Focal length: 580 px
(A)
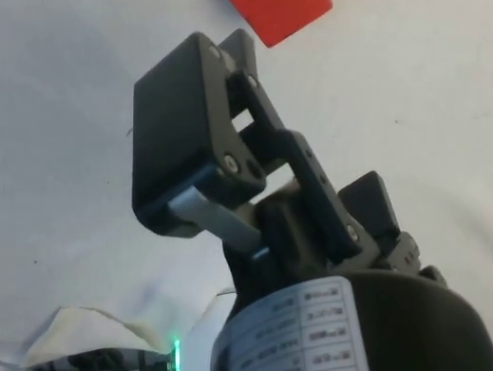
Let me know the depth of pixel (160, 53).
43.5 centimetres
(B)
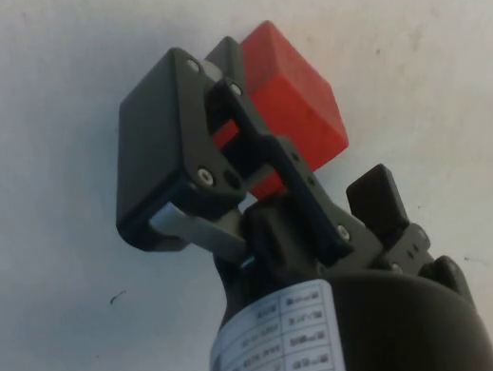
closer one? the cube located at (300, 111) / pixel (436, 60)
the cube located at (300, 111)
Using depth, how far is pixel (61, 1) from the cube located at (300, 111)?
11.6 centimetres
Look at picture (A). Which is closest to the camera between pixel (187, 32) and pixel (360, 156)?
pixel (187, 32)
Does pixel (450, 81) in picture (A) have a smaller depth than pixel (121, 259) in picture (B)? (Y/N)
N
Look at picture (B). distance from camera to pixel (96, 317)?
38.9 centimetres
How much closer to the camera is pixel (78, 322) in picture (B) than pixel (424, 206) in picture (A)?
19.6 centimetres
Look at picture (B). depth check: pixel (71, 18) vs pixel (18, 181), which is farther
pixel (18, 181)
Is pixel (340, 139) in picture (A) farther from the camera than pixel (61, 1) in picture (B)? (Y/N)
Y
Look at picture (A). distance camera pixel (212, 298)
67.3 centimetres
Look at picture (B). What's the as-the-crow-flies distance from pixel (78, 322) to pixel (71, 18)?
21.7 centimetres
